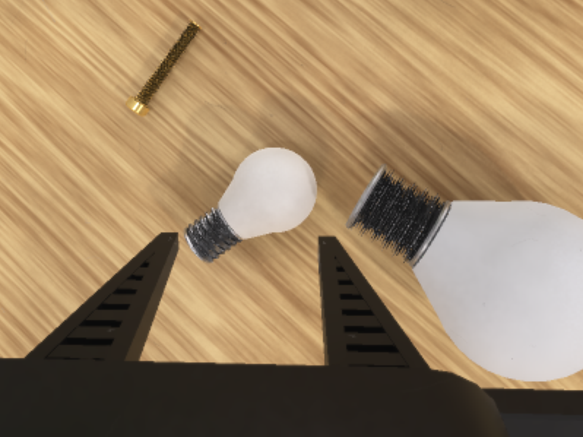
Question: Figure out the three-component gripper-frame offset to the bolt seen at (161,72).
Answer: It needs 4.2 cm to the left, 1.9 cm up and 10.7 cm forward.

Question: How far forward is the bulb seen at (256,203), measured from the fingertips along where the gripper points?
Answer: Something like 5.8 cm.

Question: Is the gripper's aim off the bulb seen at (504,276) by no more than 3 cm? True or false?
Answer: false

